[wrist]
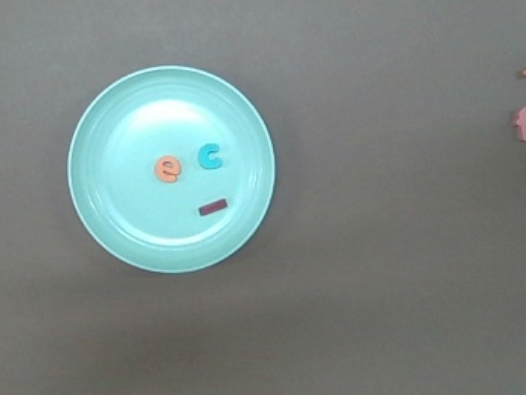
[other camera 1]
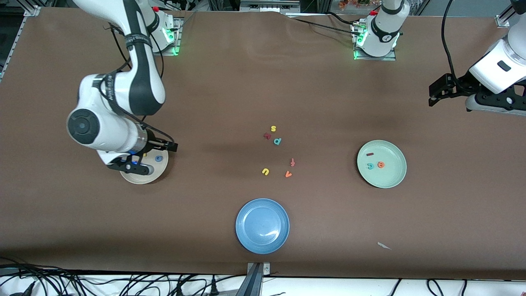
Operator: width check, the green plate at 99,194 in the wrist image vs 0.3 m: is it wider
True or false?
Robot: false
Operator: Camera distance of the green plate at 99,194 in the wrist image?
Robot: Approximately 0.578 m.
